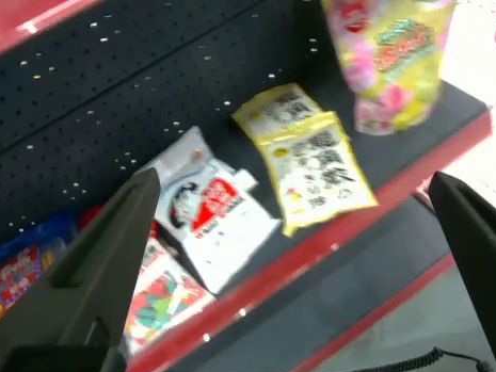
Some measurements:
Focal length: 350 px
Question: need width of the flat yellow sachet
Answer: Best guess: 12.6 cm.

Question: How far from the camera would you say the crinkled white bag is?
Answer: Roughly 50.9 cm.

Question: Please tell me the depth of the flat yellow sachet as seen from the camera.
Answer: It's about 52.3 cm away.

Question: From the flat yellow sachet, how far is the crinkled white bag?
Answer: Somewhere around 16.5 cm.

